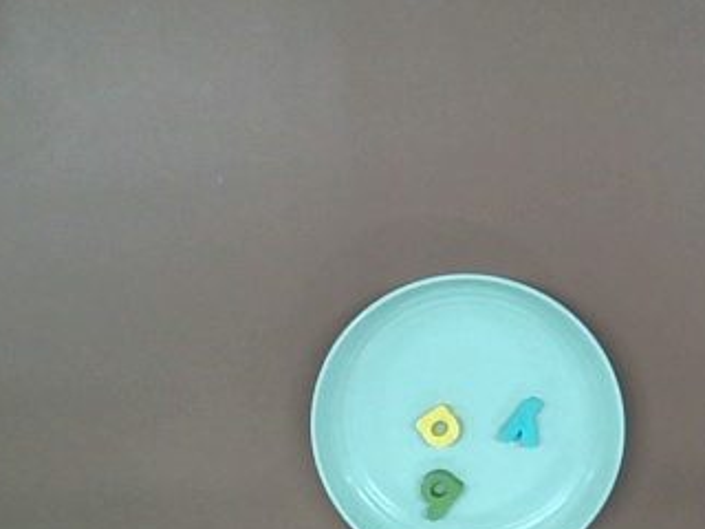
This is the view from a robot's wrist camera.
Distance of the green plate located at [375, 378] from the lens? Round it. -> About 55 centimetres
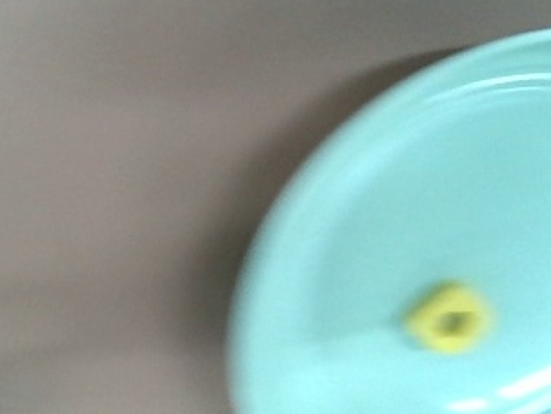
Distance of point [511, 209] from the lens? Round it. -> About 24 centimetres
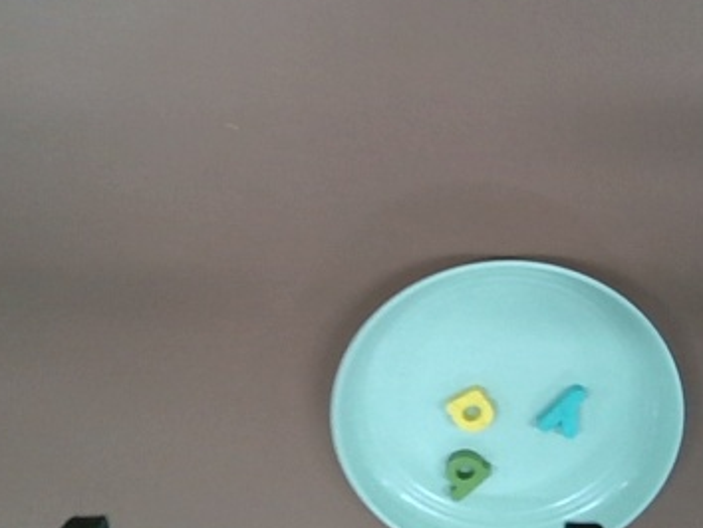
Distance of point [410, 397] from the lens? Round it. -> About 46 centimetres
